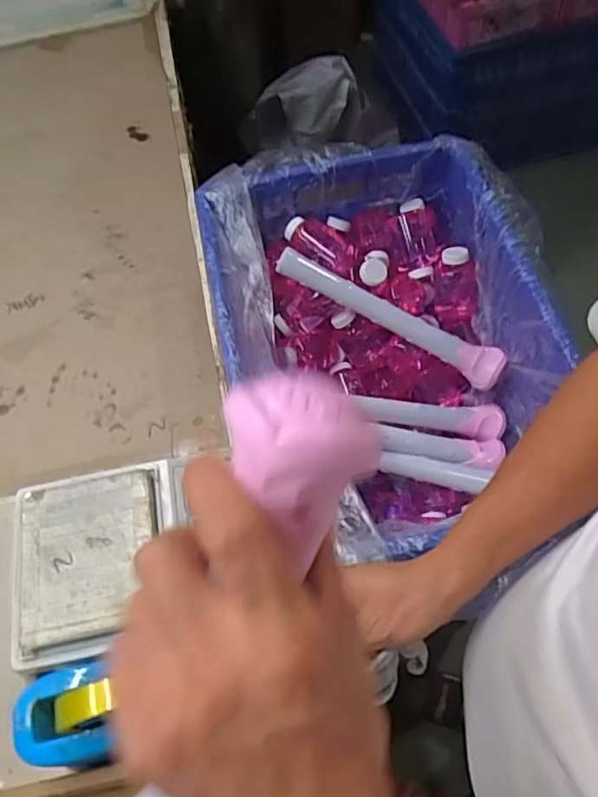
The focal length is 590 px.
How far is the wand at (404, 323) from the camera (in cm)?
73.7
